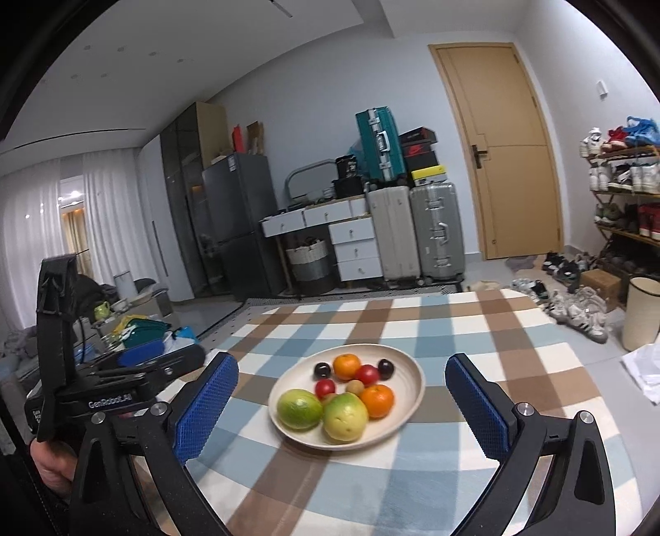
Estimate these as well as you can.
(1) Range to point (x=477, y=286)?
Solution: 149.0 cm
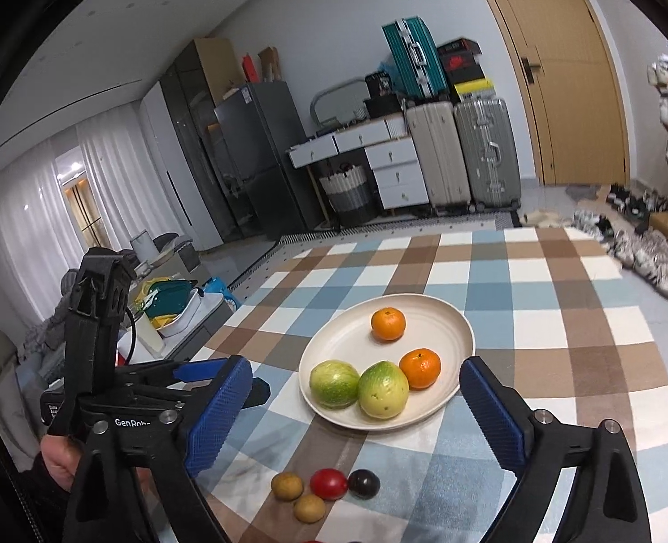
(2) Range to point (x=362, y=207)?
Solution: 204.6 cm
